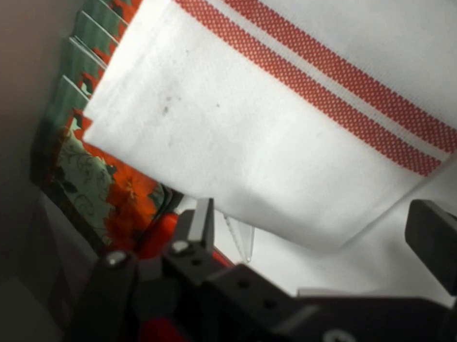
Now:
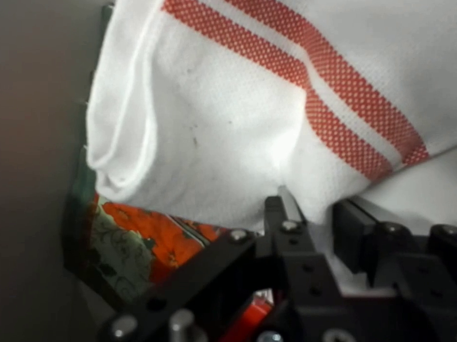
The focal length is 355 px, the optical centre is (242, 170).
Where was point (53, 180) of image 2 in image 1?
[31, 101]
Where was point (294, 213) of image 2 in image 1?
moved
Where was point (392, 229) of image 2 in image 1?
on the gripper
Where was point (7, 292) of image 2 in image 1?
out of view
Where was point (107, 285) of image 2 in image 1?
[68, 200]
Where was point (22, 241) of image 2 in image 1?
out of view
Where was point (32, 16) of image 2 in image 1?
out of view
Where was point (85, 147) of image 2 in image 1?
[63, 76]
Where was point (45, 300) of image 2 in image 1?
[9, 205]
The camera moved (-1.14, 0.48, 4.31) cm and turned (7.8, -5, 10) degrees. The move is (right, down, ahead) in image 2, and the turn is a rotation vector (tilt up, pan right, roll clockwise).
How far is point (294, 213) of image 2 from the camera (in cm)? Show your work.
Same point in image 1: it moved, so can't triangulate
Estimated depth ≈ 14.3 cm
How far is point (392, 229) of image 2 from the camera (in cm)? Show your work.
Same point in image 1: it moves with the camera, so can't triangulate
Estimated depth ≈ 13.0 cm
